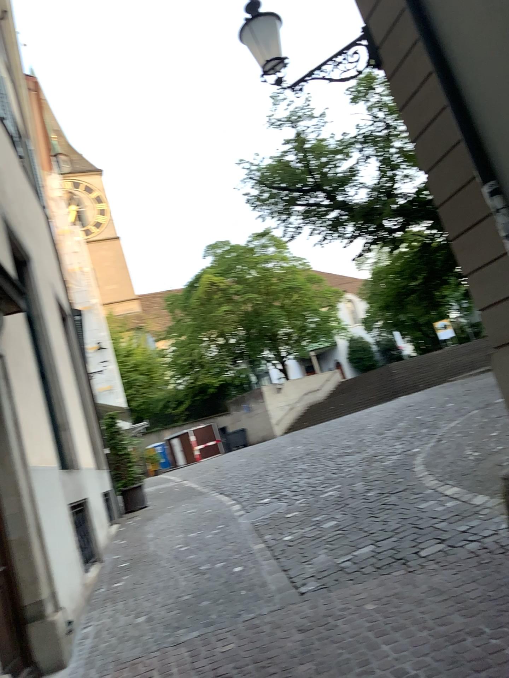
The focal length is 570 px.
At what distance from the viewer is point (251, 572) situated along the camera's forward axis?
493cm

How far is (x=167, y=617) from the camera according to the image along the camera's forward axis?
14.6 feet

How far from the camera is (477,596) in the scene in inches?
135

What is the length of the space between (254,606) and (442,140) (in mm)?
3899

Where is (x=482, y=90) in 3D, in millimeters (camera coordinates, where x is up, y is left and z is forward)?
(1684, -1546, 3850)

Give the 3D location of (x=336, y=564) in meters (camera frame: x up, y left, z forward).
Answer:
(-1.88, -0.67, 4.67)

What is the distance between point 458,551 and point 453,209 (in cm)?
267

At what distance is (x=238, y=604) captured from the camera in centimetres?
438

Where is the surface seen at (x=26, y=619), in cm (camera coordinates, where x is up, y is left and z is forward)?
(-210, 170, 420)

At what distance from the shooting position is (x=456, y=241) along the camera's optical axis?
15.4ft

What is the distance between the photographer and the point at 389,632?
3266 mm

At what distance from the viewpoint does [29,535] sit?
4402 mm

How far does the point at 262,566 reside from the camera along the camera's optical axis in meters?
4.98

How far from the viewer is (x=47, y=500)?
4730 millimetres
